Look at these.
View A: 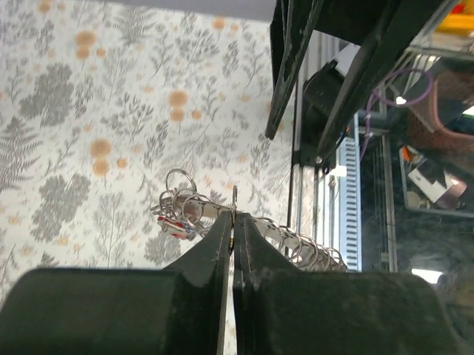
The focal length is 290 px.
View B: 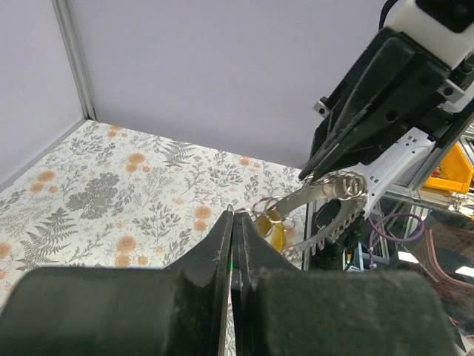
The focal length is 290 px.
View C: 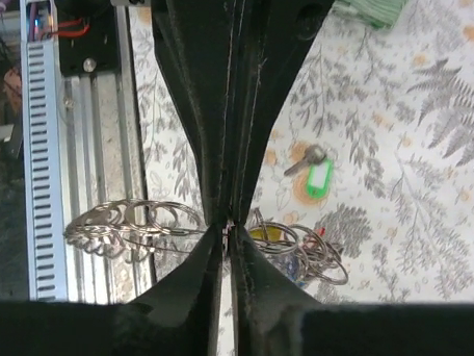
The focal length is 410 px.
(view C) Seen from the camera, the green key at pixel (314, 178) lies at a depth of 0.46 m.
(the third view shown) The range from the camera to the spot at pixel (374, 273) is 0.44 m.
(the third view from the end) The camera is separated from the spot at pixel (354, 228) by 0.52 m.
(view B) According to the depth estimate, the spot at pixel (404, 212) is 0.78 m from the camera.
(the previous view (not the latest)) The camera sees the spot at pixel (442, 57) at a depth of 0.21 m.
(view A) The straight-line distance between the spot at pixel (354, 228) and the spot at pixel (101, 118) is 0.53 m.
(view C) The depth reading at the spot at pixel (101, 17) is 0.49 m.
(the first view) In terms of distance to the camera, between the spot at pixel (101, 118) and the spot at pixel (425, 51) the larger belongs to the spot at pixel (425, 51).
